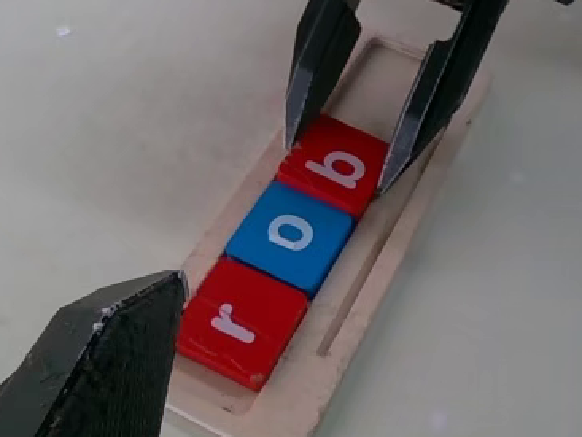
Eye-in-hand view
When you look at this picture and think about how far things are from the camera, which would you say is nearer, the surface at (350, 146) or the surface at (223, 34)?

the surface at (350, 146)

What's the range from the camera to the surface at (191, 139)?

23.3 cm

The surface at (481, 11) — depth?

19.3 cm

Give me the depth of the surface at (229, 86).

24.6 cm

